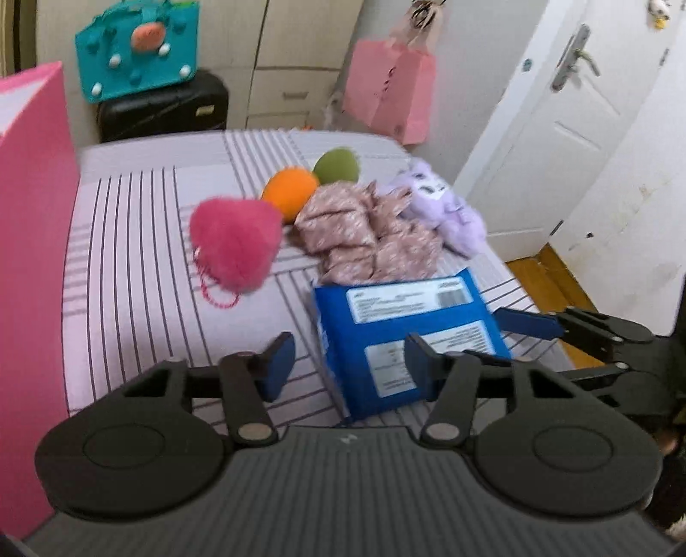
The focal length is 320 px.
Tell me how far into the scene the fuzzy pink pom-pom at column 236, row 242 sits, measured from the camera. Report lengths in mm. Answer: It's 169 mm away.
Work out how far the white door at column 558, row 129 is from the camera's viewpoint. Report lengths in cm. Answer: Depth: 73.1 cm.
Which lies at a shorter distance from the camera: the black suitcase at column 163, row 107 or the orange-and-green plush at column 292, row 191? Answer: The closer one is the orange-and-green plush.
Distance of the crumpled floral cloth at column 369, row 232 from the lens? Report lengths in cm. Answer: Maybe 19.6 cm.
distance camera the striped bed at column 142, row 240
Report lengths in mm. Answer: The striped bed at column 142, row 240 sits about 183 mm away.
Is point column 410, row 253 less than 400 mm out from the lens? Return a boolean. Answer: true
